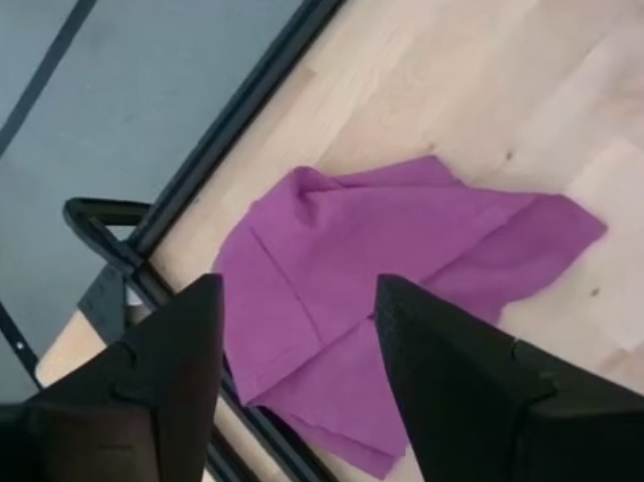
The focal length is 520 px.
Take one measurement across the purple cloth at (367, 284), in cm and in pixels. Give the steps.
Actual size ≈ 21.5 cm
Edge pixels: (261, 403), (459, 183)
Size in pixels = √((459 − 261)² + (403 − 183)²) = 296 px
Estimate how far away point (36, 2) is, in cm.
174.7
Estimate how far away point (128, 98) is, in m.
1.550
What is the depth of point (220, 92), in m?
1.402
